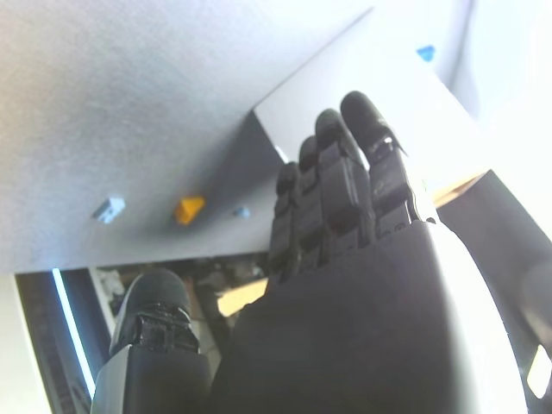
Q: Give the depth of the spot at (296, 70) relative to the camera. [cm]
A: 26.5 cm.
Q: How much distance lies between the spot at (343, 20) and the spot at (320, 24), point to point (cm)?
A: 2.3 cm.
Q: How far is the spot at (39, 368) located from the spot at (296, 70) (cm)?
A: 61.4 cm.
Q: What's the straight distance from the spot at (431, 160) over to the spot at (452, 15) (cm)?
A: 21.7 cm.
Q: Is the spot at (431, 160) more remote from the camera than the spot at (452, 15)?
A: No.
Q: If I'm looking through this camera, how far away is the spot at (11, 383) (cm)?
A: 43.4 cm.
